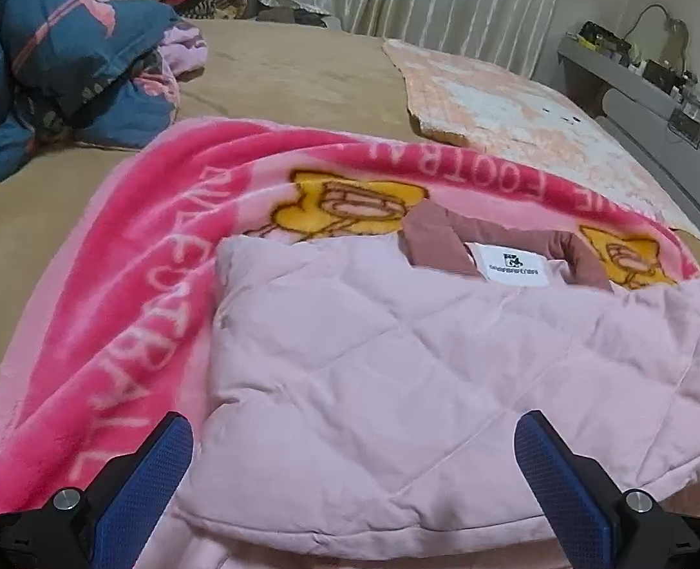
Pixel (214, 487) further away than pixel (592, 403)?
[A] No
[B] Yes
A
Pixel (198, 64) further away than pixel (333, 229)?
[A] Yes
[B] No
A
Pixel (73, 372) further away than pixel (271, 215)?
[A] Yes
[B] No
B
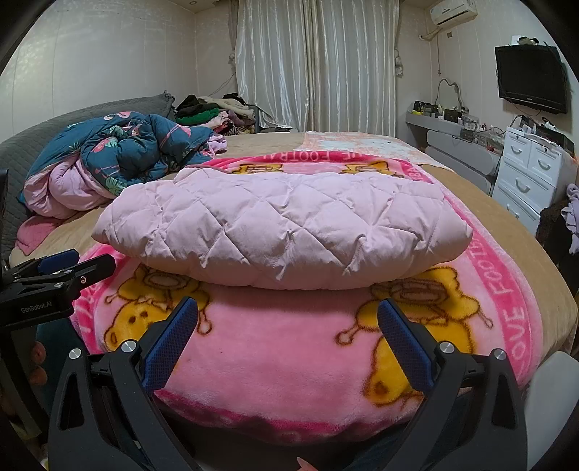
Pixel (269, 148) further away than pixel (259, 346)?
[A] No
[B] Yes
B
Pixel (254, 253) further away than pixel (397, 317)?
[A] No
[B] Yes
B
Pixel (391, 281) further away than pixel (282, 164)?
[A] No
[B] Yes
A
